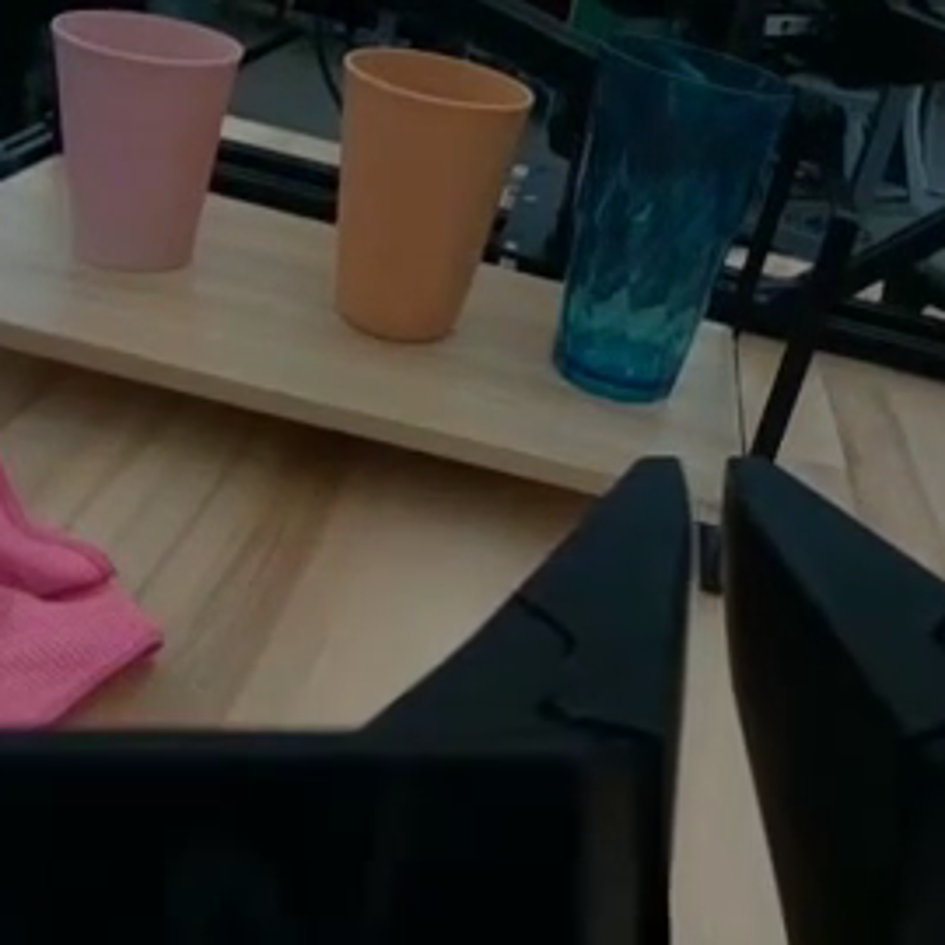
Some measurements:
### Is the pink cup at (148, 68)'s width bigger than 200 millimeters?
no

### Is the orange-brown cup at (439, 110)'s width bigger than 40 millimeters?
yes

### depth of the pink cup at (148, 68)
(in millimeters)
approximately 487 millimeters

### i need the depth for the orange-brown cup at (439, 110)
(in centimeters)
approximately 47.4 centimeters

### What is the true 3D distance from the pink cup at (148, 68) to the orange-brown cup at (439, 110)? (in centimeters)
approximately 13.0 centimeters

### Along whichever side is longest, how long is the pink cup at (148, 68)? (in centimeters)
approximately 12.5 centimeters

